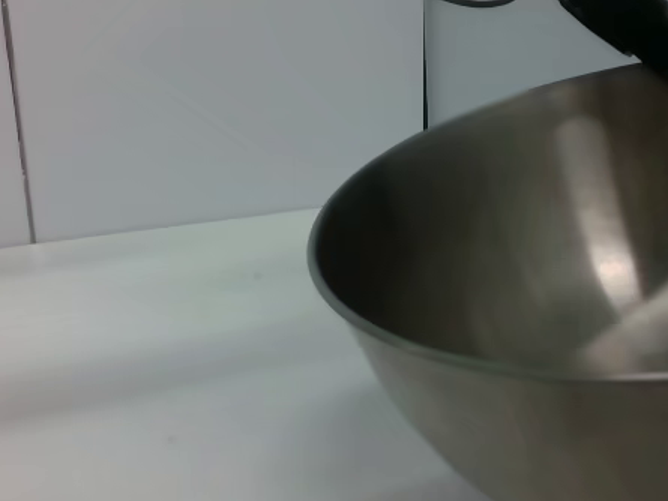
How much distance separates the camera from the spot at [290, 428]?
45.3 centimeters
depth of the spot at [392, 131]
96.3 centimeters
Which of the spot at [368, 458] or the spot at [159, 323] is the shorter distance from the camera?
The spot at [368, 458]
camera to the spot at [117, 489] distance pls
40.1 centimeters
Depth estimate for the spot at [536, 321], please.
41.0 centimeters
